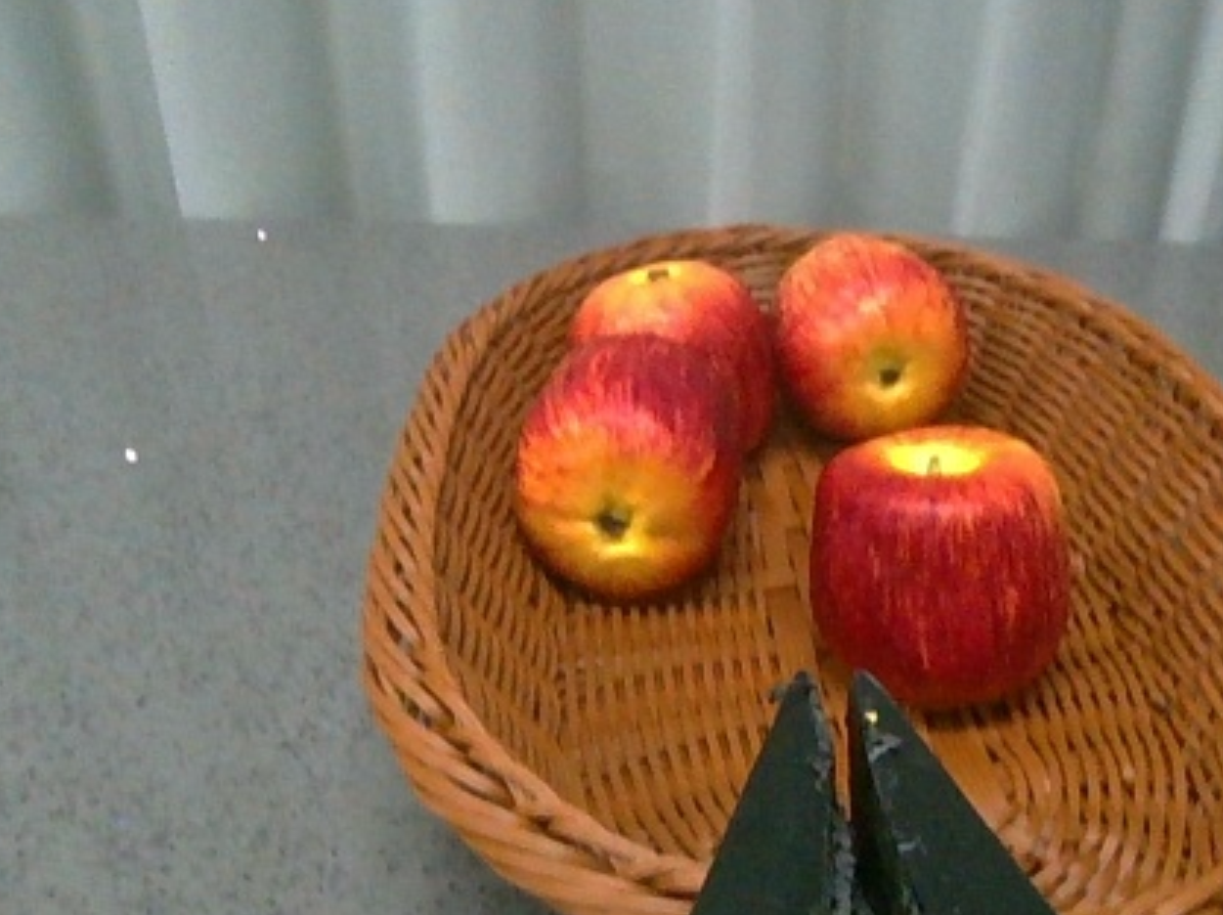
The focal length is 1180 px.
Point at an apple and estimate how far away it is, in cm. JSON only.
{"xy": [934, 532], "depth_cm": 26.9}
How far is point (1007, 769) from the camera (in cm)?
28.2
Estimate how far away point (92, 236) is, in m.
0.649
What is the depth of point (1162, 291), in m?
0.602
